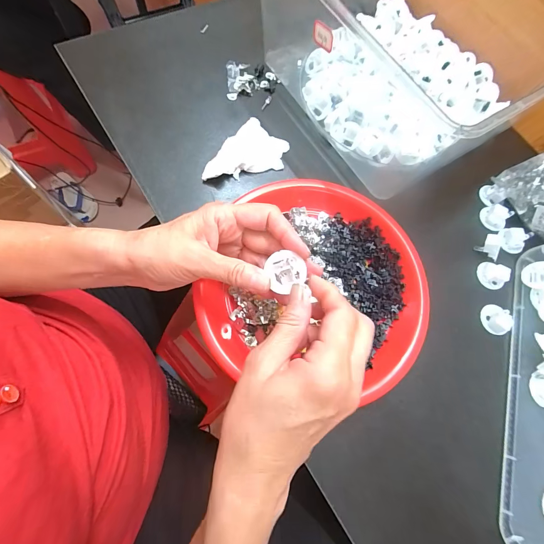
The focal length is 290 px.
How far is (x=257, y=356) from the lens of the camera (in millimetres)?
180

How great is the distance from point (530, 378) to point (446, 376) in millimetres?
162

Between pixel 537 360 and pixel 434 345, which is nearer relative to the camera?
pixel 537 360

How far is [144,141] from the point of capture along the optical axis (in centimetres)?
34.5

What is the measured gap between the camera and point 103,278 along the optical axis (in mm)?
245

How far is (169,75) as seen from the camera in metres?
0.383

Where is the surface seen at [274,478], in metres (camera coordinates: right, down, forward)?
(0.002, 0.117, 0.165)

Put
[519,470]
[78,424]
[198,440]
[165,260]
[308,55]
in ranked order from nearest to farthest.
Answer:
1. [165,260]
2. [78,424]
3. [519,470]
4. [308,55]
5. [198,440]

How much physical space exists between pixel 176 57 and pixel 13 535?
496mm

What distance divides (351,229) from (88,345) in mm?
299

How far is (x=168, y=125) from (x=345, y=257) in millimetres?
268

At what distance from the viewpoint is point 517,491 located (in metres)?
0.272

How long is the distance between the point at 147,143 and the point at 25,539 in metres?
0.355

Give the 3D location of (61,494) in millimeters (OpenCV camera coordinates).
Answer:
(-148, 156, 205)

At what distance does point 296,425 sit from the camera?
158 mm

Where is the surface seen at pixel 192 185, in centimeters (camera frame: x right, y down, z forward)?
(-9.2, -10.0, 33.7)

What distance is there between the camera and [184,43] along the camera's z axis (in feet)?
1.317

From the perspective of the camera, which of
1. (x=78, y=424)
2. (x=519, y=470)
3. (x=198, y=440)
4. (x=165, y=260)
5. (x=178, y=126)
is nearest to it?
(x=165, y=260)

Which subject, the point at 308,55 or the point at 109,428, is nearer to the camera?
the point at 109,428

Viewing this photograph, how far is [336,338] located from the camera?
0.172 metres

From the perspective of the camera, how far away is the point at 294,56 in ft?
1.323

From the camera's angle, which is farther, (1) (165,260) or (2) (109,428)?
(2) (109,428)

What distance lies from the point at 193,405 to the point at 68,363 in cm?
28.9
